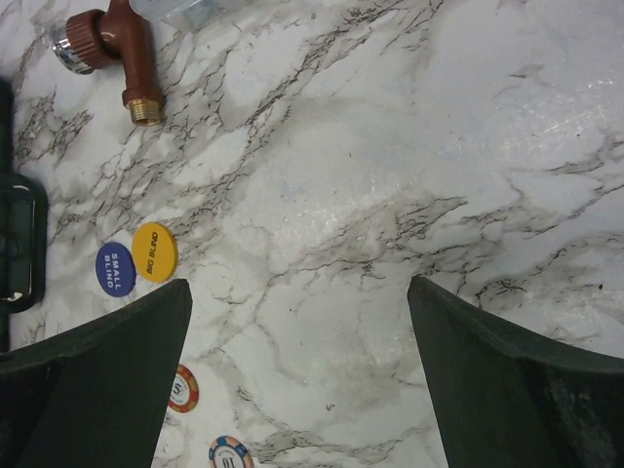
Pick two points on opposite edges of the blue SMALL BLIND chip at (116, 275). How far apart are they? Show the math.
True size ≈ 4.6 cm
Edges: (107, 244), (123, 295)
Size in the image = sqrt((123 - 107)^2 + (295 - 244)^2) = 53 px
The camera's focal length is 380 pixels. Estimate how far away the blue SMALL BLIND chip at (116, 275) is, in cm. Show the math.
Distance from the camera = focal length * true size / size in the image = 380 * 4.6 / 53 = 33.0 cm
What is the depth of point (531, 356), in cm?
7.1
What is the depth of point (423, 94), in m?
0.205
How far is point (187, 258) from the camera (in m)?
0.291
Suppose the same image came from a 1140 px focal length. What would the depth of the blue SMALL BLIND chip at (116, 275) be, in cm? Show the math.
Distance from the camera = focal length * true size / size in the image = 1140 * 4.6 / 53 = 98.9 cm
